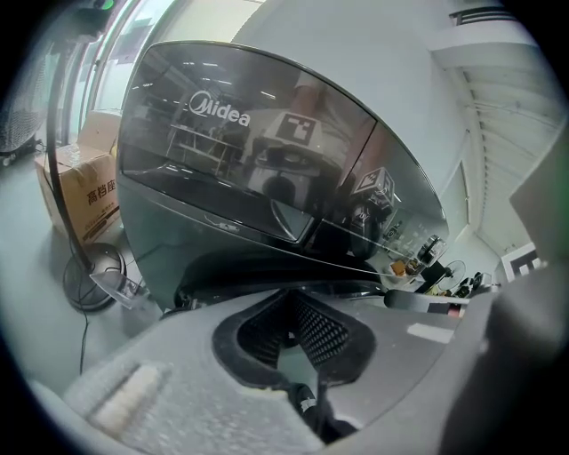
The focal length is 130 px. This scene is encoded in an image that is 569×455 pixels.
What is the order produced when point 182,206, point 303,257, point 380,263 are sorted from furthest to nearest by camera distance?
1. point 380,263
2. point 303,257
3. point 182,206

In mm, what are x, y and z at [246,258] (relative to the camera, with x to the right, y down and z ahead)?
(-40, 34, 132)

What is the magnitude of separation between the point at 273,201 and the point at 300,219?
2.8 centimetres

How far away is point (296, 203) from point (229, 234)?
0.065 m

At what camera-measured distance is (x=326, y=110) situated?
70mm

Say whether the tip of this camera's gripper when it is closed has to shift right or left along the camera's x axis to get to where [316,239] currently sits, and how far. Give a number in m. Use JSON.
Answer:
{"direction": "right", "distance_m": 0.022}

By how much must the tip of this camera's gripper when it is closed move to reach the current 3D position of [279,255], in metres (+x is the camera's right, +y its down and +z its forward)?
(-0.014, -0.023, 0.022)

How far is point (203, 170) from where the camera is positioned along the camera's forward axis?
0.280ft

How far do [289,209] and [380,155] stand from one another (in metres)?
0.087

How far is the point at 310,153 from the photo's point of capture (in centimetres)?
8.5

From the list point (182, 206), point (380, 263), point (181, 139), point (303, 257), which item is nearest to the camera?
point (181, 139)

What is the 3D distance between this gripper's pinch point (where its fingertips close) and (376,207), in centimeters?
10.3

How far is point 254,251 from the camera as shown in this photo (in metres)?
0.127

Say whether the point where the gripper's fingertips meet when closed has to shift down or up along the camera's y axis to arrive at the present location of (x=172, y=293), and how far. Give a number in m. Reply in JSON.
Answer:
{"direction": "down", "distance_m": 0.063}

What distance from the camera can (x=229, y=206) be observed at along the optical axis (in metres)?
0.102

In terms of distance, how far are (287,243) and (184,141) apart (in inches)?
4.63

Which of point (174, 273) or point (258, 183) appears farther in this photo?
point (174, 273)

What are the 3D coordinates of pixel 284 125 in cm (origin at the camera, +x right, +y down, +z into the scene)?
(0.0, -6.4, 7.5)

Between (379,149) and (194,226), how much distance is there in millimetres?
170

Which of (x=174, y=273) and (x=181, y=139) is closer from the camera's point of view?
(x=181, y=139)

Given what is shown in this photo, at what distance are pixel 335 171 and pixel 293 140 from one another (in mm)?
38

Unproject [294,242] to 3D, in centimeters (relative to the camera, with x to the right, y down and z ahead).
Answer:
(0.8, 1.6, 12.4)

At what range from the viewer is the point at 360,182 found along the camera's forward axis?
0.320 feet

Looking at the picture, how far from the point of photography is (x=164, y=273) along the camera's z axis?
0.146 metres

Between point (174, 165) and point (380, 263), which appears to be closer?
point (174, 165)

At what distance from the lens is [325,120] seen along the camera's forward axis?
0.241 feet

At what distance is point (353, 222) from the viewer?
4.61 inches
